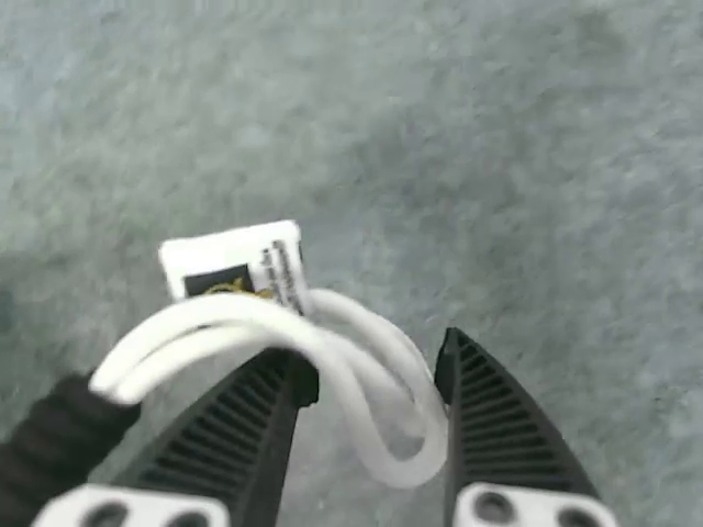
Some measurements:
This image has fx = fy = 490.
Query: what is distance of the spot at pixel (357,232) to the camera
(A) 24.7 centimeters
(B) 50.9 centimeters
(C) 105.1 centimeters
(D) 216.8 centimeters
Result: A
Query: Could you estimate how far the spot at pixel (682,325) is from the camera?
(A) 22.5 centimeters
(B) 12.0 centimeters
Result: A
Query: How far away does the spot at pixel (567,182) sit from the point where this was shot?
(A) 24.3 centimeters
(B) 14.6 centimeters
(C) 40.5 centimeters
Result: A
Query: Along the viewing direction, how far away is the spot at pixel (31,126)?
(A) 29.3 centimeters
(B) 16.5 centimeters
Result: A
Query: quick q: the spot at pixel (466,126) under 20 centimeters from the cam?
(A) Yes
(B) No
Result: B
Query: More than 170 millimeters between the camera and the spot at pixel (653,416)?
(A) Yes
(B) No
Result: A
